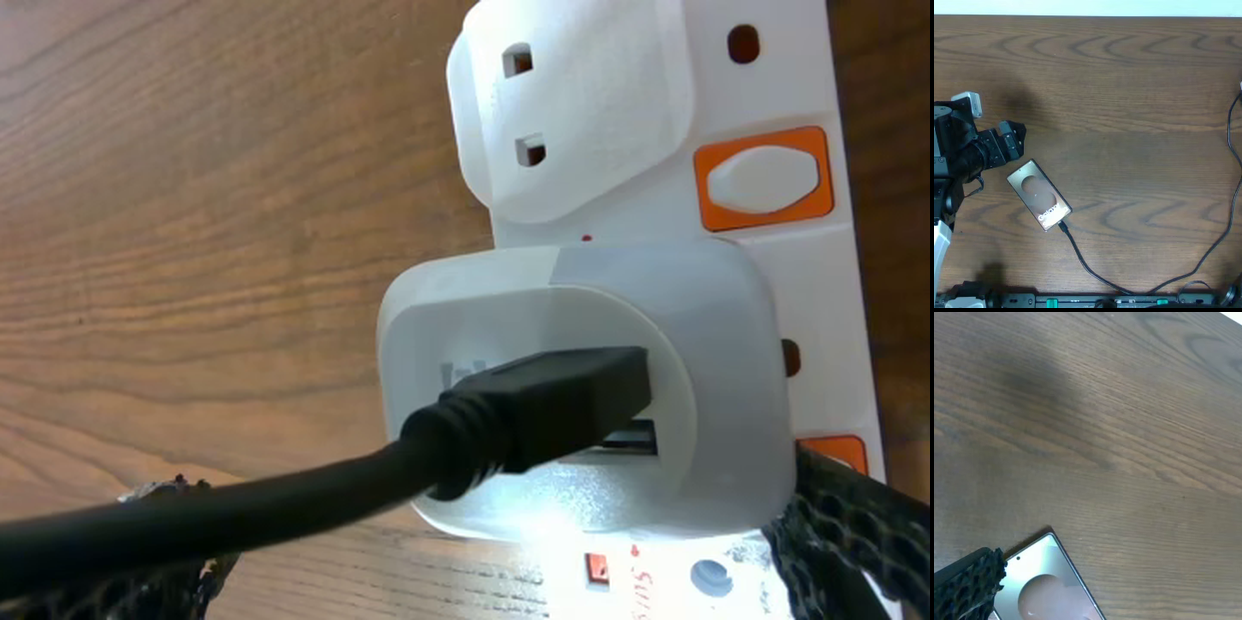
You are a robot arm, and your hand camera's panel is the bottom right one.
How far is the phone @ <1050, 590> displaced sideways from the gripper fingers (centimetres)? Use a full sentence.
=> The left/right displacement of the phone @ <1050, 590> relative to the tool tip is 7.4 cm left.
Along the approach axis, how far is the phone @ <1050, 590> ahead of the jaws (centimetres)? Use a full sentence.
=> Counting only the direction the gripper points, the phone @ <1050, 590> is ahead of the jaw tips by 12.2 cm.
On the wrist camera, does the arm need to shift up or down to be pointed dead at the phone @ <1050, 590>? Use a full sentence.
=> To line up on the phone @ <1050, 590>, the camera view shows the gripper should go down.
